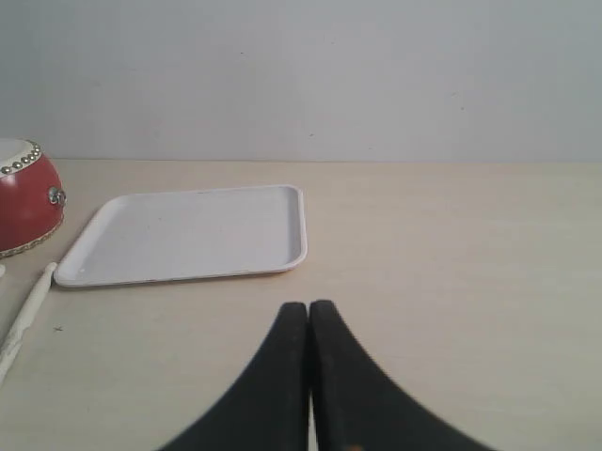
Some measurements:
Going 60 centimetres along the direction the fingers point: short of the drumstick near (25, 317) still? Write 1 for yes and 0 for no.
0
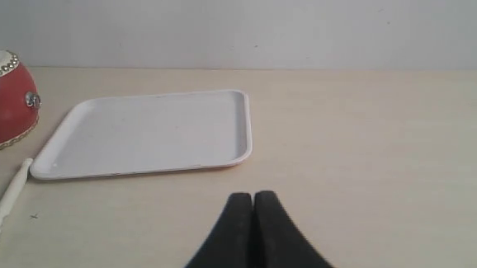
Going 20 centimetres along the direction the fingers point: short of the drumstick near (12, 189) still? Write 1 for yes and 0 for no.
1
